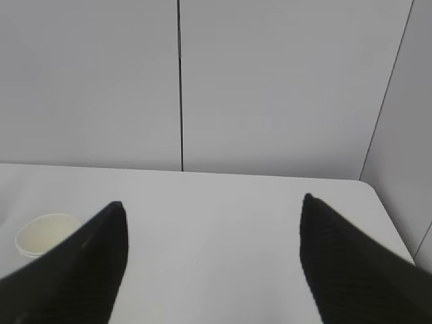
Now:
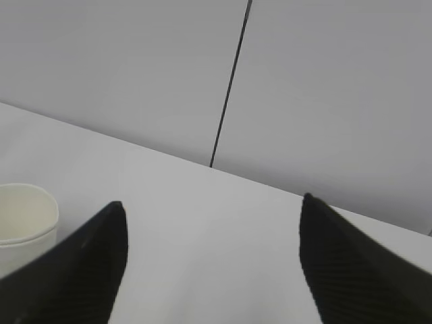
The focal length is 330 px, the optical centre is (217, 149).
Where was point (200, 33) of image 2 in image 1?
[148, 74]
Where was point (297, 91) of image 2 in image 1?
[231, 99]
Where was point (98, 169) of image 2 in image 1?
[96, 195]
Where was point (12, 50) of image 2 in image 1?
[2, 119]
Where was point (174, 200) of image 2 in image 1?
[161, 202]
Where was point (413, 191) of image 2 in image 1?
[337, 150]
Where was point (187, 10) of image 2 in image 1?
[135, 60]
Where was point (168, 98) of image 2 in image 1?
[136, 126]
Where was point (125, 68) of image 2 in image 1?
[97, 112]
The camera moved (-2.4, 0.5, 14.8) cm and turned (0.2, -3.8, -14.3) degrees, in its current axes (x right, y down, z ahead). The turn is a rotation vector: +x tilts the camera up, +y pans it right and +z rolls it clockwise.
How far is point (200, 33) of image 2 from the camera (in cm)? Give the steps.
In image 1: (148, 74)
Lens distortion: small
Corrected for the turn = (148, 74) rotated by (-0.2, 3.8, 14.3) degrees = (191, 64)
Parallax in y = 64 − 33 = 31 px
Pixels from centre = 64 − 149 = -85 px
Depth = (focal length × move down − pixels from centre × move ahead) / parallax = (330 × 0.5 − (-85) × 14.8) / 31 = (165 − (-1258)) / 31 = 1423 / 31 = 45.9 cm
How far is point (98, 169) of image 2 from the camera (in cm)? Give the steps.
In image 1: (96, 195)
Lens distortion: small
Corrected for the turn = (96, 195) rotated by (-0.2, 3.8, 14.3) degrees = (113, 167)
Parallax in x = 113 − 98 = 15 px
Pixels from centre = 113 − 217 = -104 px
Depth = (focal length × move right − pixels from centre × move ahead) / parallax = (330 × (-2.4) − (-104) × 14.8) / 15 = (-792 − (-1539.2)) / 15 = 747.2 / 15 = 49.8 cm
